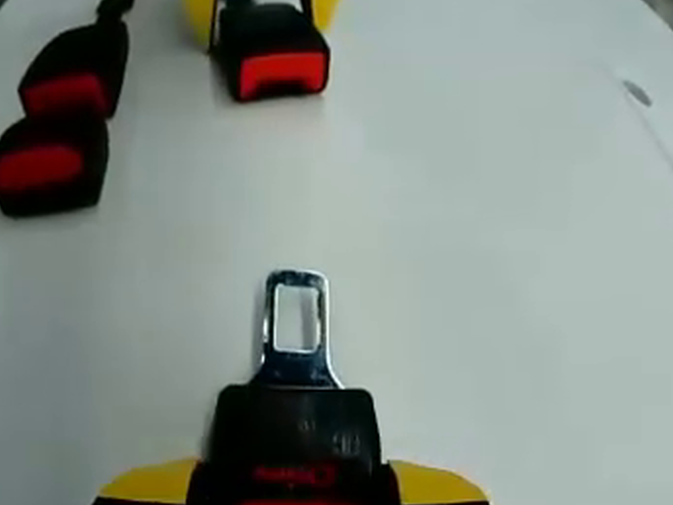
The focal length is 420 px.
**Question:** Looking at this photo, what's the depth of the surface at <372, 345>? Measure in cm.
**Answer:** 15.4 centimeters.

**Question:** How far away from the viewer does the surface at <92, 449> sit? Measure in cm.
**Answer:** 11.5 centimeters.

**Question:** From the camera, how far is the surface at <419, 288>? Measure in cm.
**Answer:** 17.0 centimeters.

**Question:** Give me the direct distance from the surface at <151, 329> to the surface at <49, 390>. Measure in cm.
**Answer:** 4.7 centimeters.

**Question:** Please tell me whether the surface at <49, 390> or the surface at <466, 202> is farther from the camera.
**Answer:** The surface at <466, 202>.

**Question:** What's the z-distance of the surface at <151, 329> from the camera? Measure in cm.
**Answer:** 14.1 centimeters.

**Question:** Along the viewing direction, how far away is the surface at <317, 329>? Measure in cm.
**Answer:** 15.1 centimeters.

